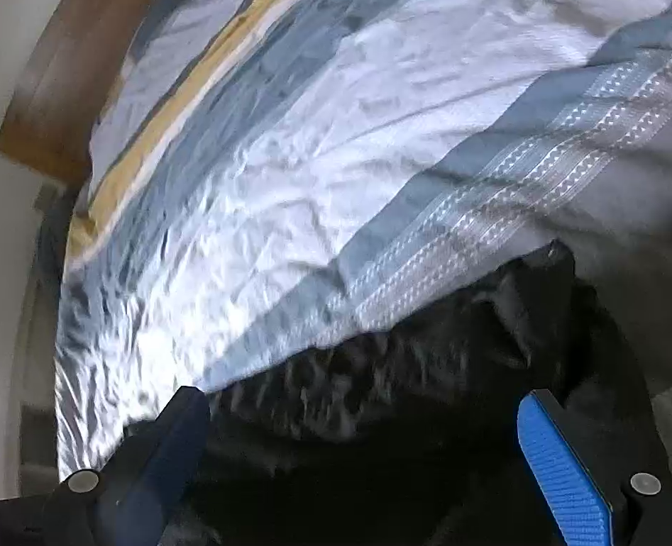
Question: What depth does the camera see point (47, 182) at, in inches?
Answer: 62.8 in.

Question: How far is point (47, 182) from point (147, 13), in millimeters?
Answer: 905 mm.

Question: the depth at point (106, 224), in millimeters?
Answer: 1111 mm.

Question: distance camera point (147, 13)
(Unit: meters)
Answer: 1.149 m.

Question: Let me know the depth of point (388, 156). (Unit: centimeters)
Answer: 36.8 cm.

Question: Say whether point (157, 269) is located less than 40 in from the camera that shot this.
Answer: Yes.

